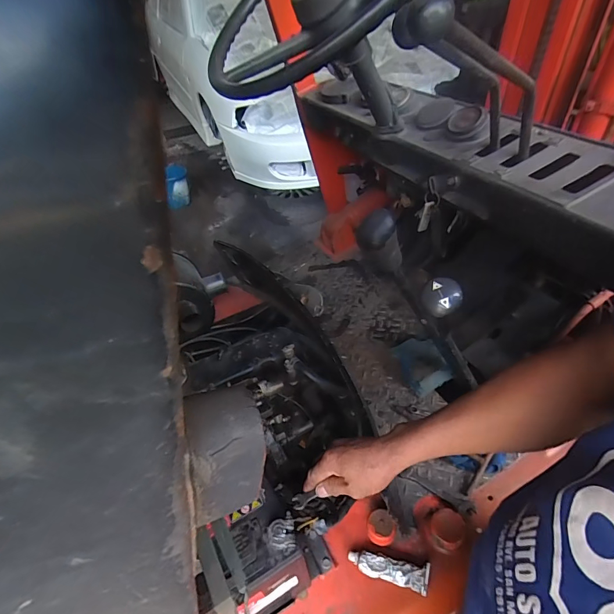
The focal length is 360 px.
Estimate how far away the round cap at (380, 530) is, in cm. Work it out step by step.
Edges: (382, 508), (382, 547)
Real size ≈ 6.8 cm
Apparent size = 547 - 508 = 39 px
Depth = focal length × real size / apparent size = 360 × 6.8 / 39 = 62.8 cm
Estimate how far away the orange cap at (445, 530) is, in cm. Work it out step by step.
Edges: (447, 508), (447, 552)
Real size ≈ 7.9 cm
Apparent size = 552 - 508 = 44 px
Depth = focal length × real size / apparent size = 360 × 7.9 / 44 = 64.6 cm
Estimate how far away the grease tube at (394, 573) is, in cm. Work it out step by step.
Edges: (348, 560), (429, 576)
Real size ≈ 14.0 cm
Apparent size = √((429 - 348)² + (576 - 560)²) = 83 px
Depth = focal length × real size / apparent size = 360 × 14.0 / 83 = 60.7 cm
